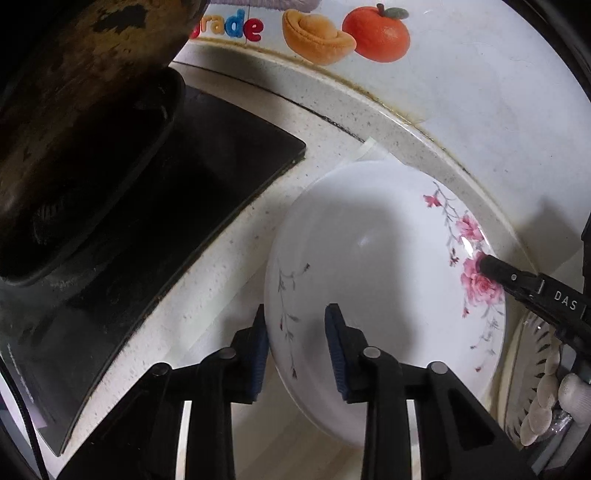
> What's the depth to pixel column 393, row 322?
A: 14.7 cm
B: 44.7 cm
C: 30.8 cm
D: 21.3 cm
A
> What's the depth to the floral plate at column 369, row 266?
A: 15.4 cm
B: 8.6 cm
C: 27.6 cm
A
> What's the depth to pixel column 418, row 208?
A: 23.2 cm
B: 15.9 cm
B
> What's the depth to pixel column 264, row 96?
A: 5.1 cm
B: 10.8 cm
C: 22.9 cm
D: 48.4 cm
C
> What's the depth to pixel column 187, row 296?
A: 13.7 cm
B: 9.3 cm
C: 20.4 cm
A
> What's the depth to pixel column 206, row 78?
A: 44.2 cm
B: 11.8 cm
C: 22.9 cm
C
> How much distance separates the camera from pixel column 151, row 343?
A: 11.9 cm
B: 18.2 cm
A
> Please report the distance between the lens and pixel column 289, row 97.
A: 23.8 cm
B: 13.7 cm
A
